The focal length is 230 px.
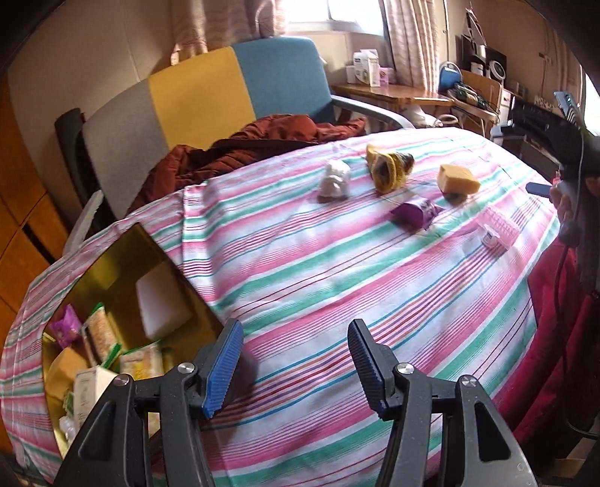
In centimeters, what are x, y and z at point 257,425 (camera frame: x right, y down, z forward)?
(-3.1, 13.5, 15.3)

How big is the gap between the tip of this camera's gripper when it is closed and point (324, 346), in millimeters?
76

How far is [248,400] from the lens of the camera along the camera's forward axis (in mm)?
169

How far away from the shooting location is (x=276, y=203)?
0.341 metres

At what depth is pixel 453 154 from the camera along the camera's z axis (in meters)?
0.406

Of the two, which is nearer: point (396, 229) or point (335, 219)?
point (396, 229)

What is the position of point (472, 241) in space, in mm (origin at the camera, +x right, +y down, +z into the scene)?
(236, -28, 240)

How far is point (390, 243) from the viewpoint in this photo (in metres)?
0.260

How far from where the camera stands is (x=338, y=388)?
163 millimetres

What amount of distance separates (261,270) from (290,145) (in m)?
0.389

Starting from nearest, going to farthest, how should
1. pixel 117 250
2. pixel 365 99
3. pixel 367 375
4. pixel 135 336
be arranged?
pixel 367 375 < pixel 135 336 < pixel 117 250 < pixel 365 99

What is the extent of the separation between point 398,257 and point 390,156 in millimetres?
168

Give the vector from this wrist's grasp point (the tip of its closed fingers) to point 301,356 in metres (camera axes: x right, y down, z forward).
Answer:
(0.006, 0.047, 0.057)

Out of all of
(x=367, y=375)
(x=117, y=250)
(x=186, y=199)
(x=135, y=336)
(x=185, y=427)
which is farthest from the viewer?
(x=186, y=199)

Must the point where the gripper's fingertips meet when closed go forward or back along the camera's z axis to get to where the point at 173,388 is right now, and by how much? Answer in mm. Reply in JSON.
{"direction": "back", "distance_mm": 68}

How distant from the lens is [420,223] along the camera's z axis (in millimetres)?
256

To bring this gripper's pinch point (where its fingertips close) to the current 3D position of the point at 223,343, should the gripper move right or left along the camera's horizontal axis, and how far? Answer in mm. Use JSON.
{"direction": "left", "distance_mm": 31}

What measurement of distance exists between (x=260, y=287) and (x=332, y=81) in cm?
141.0

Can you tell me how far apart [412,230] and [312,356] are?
20.2 centimetres

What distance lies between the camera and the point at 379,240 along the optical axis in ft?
0.871

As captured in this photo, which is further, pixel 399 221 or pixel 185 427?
pixel 399 221

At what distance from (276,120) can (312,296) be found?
0.538m

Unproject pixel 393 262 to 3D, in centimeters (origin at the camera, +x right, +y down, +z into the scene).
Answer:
(11.0, 0.1, 24.1)

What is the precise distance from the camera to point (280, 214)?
32.0 centimetres

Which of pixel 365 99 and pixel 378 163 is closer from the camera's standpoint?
pixel 378 163

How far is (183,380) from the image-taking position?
67 mm

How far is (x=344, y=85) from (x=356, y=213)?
119.3 cm
